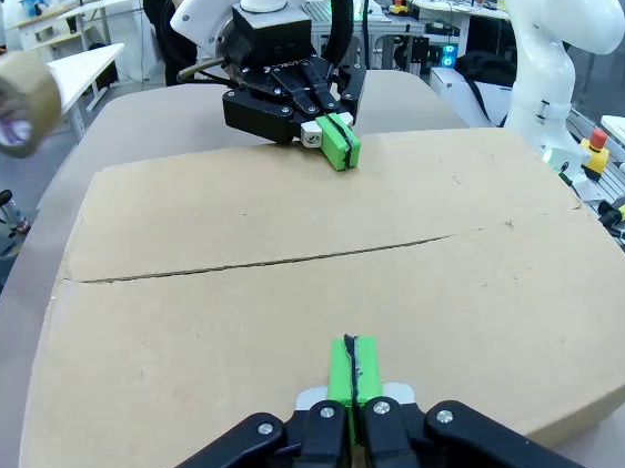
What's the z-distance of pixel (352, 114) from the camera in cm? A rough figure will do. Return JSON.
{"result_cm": 29}

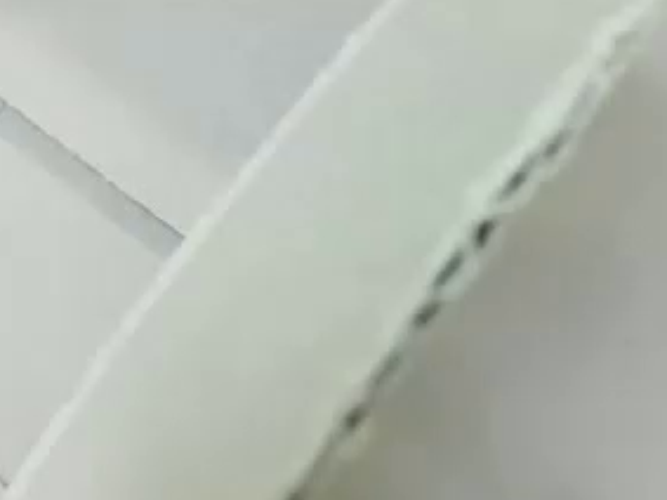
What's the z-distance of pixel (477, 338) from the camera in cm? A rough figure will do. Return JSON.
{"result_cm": 26}

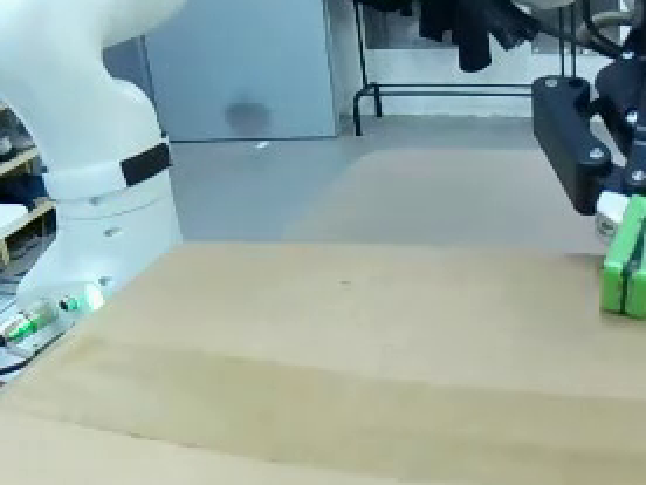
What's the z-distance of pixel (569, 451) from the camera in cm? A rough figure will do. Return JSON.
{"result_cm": 20}

